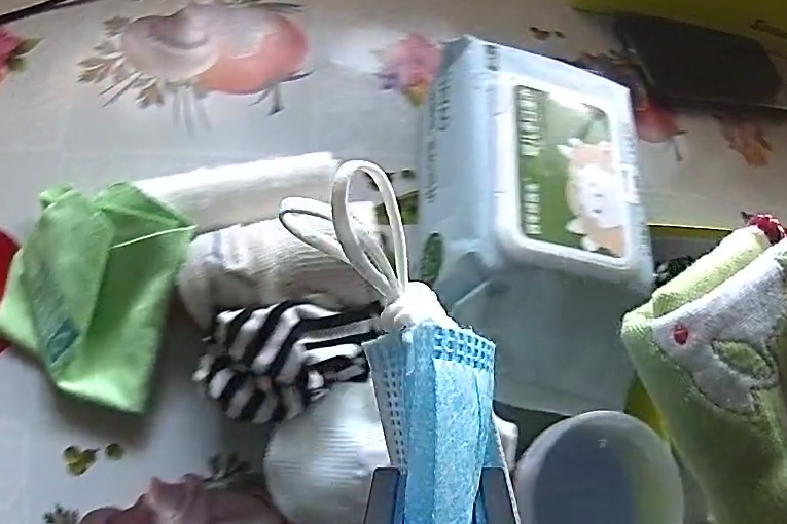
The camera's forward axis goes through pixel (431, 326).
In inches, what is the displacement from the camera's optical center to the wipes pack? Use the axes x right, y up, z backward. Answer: (1.6, 1.2, -9.3)
